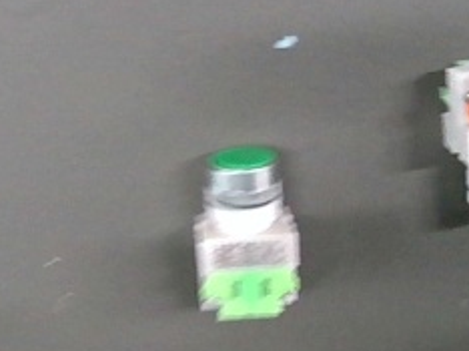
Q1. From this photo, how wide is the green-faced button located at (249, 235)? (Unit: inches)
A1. approx. 1.5 inches

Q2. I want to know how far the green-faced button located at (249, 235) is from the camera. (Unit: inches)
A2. approx. 11.7 inches

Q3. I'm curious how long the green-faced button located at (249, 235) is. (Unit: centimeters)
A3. approx. 6.8 centimeters

